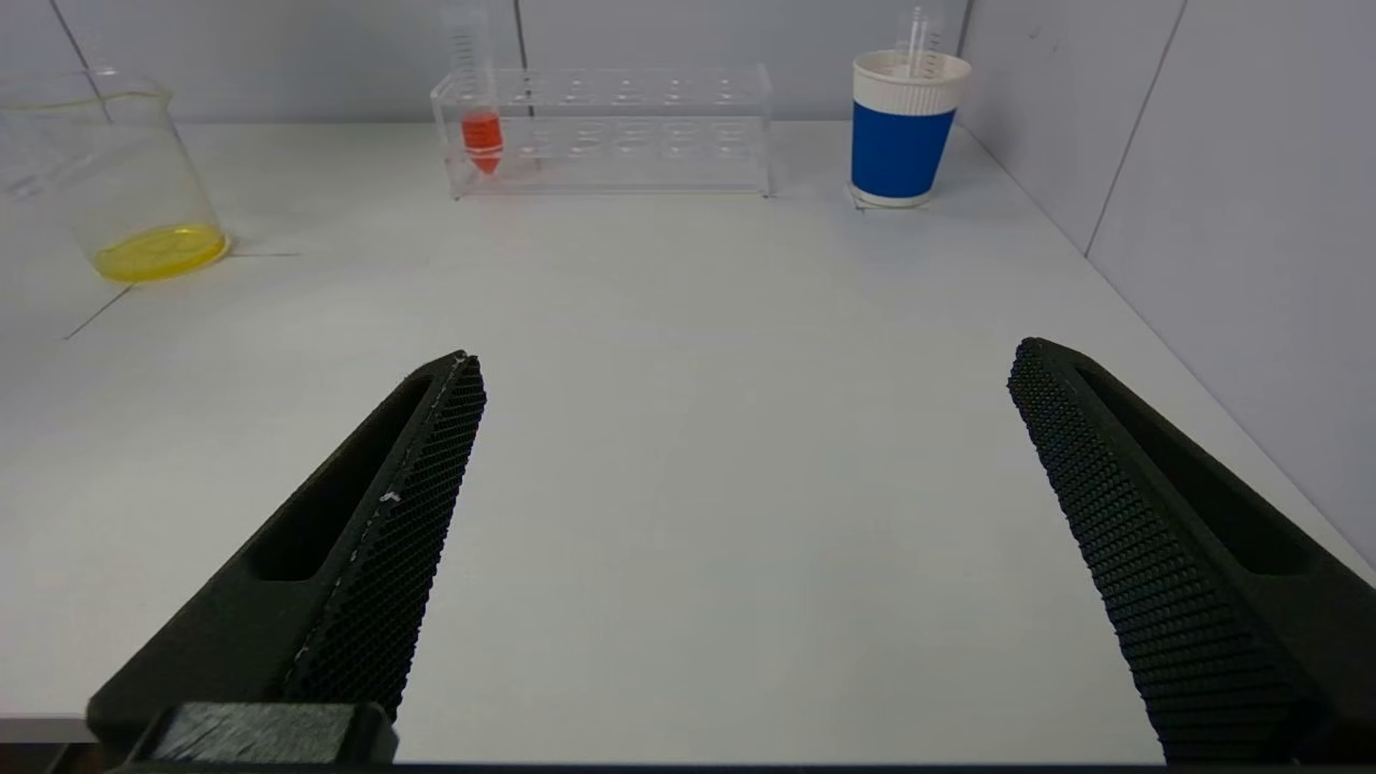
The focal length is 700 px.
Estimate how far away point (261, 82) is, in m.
0.644
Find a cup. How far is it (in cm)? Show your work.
Location: (905, 105)
Opposite edges: (908, 206), (911, 77)
Size in pixels = sqrt((911 - 908)^2 + (206 - 77)^2) = 129 px
Physical size: about 8.8 cm
Distance from the camera = focal length * physical size / size in pixels = 700 * 8.8 / 129 = 47.8 cm
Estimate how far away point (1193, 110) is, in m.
0.347
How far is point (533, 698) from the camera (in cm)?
22.2
